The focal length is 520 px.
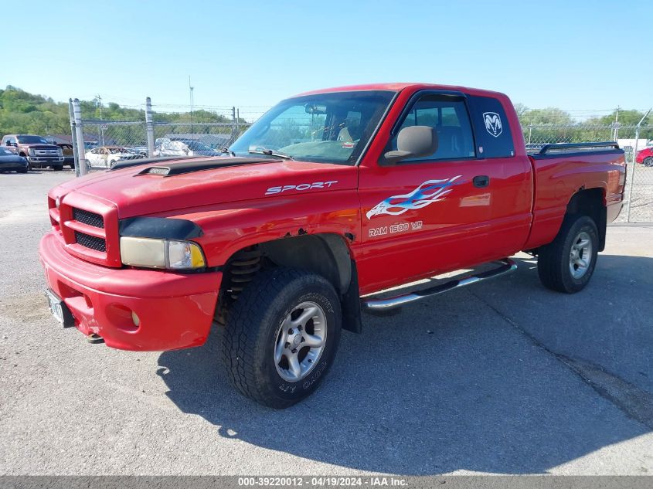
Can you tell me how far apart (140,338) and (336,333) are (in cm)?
127

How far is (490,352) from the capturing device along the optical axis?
13.5 feet

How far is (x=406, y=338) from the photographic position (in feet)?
14.3

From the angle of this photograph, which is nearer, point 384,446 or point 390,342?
point 384,446

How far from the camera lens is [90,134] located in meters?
22.1

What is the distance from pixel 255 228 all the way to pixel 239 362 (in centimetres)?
79

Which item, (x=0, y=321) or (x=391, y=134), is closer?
(x=391, y=134)

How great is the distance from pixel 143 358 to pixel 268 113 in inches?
88.8

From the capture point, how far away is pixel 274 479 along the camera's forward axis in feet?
8.49

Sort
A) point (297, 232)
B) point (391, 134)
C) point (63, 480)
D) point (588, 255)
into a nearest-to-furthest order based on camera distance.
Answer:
1. point (63, 480)
2. point (297, 232)
3. point (391, 134)
4. point (588, 255)

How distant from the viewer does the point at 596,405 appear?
11.0 ft

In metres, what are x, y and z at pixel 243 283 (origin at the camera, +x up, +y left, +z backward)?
(-0.24, 0.52, -3.25)

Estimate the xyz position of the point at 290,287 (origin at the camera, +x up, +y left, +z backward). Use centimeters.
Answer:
(-25, 21, -304)

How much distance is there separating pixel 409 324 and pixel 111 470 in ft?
9.16

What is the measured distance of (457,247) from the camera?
417 cm

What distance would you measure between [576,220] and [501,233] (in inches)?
54.3

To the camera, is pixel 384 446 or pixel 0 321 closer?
pixel 384 446

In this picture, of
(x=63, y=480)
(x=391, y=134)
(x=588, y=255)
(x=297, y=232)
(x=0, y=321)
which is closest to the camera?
(x=63, y=480)

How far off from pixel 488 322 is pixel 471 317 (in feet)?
0.56

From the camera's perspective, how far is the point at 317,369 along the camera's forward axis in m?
3.34

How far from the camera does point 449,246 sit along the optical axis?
408cm

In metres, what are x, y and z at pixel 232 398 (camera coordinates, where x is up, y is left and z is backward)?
(-0.98, 0.60, -3.34)

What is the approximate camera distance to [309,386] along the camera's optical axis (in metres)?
3.30
